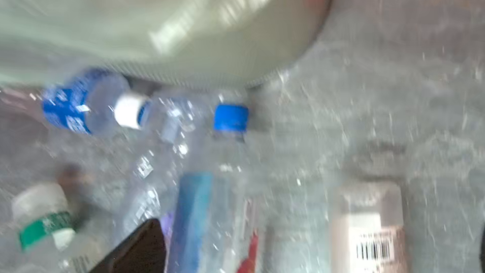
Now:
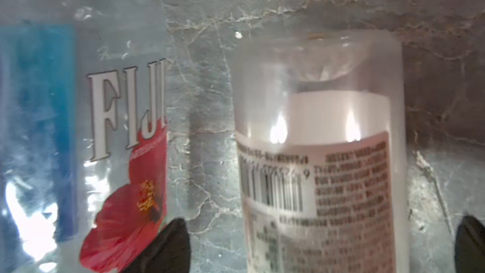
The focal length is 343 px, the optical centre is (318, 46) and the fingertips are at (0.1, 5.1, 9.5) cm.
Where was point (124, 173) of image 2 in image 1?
[247, 250]
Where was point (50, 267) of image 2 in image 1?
out of view
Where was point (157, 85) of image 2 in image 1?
[260, 207]
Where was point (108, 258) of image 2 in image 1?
out of view
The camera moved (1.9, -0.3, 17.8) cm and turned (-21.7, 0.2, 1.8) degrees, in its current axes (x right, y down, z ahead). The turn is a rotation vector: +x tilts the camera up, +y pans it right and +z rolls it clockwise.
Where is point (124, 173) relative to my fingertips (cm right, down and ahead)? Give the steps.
Same point in image 1: (247, 250)
Lens distortion: small
With the camera's turn undone = (247, 250) rotated by (21.7, -0.2, -1.8) degrees = (259, 102)
Parallax in x = 259 − 124 = 135 px
Pixels from centre = 259 − 318 = -59 px
Depth = (focal length × move right − pixels from centre × move ahead) ÷ parallax = (343 × 1.9 − (-59) × 17.8) ÷ 135 = (651.7 − (-1050.2)) ÷ 135 = 1701.9 ÷ 135 = 12.6 cm
Right of the camera ≈ -7.1 cm
Down from the camera ≈ 4.3 cm
From the fingertips = (right, down, depth) − fingertips = (-7.1, 4.3, 12.6) − (0.1, 5.1, 9.5) = (-7.2, -0.8, 3.1) cm
Would the fingertips close on that exact spot? no
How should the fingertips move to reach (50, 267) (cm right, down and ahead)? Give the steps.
Same point in image 1: out of view, so can't triangulate
Depth ≈ 11.7 cm
Right of the camera ≈ -9.2 cm
Down from the camera ≈ 7.0 cm
From the fingertips = (right, down, depth) − fingertips = (-9.2, 7.0, 11.7) − (0.1, 5.1, 9.5) = (-9.3, 1.9, 2.2) cm
Would the fingertips close on that exact spot? no
